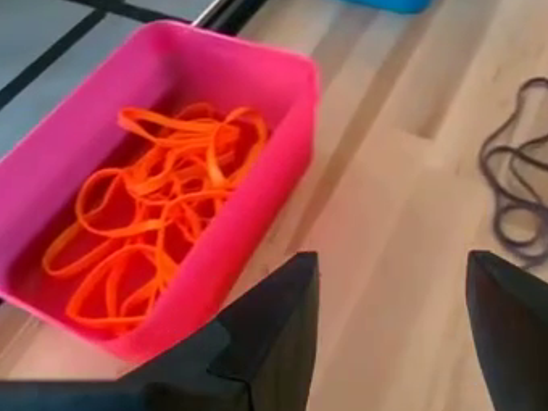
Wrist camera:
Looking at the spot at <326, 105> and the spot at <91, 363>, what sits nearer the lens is the spot at <91, 363>.
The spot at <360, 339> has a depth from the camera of 0.267 meters.
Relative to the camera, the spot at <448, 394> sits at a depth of 0.243 meters.
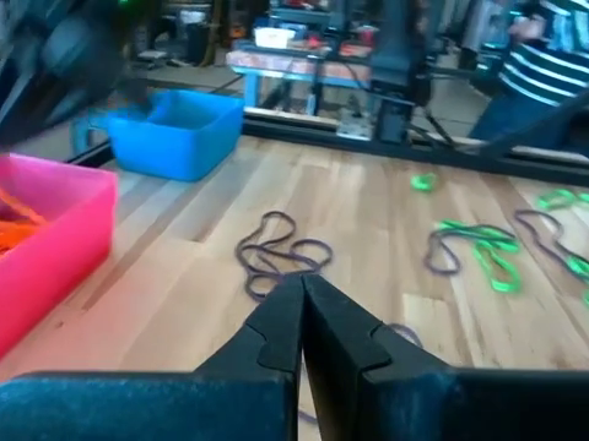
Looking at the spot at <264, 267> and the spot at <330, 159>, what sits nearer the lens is the spot at <264, 267>.
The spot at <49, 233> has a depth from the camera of 0.239 meters.
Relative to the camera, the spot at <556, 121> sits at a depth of 0.585 meters.
